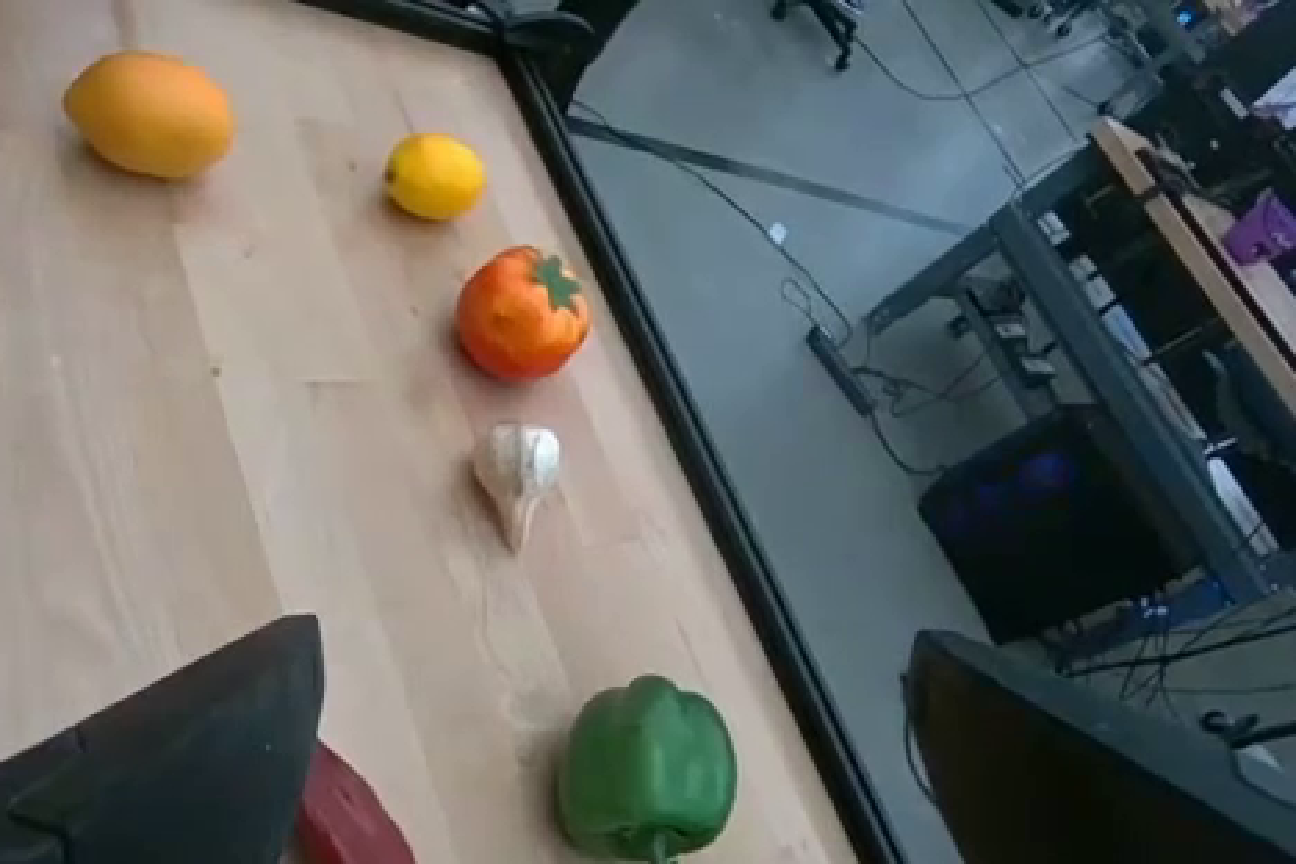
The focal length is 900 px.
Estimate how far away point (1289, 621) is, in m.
2.53
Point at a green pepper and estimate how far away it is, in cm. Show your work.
Position in the image: (643, 779)
Endpoints: (623, 859), (677, 687)
Size in pixels = sqrt((677 - 623)^2 + (859 - 687)^2) = 180 px
Physical size: about 8.1 cm
Distance = focal length * physical size / size in pixels = 900 * 8.1 / 180 = 40.5 cm
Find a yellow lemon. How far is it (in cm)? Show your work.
Position in the image: (436, 178)
Endpoints: (386, 177), (483, 177)
Size in pixels = 483 - 386 = 97 px
Physical size: about 6.1 cm
Distance = focal length * physical size / size in pixels = 900 * 6.1 / 97 = 56.6 cm
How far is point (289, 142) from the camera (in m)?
0.55
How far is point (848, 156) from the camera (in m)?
3.53
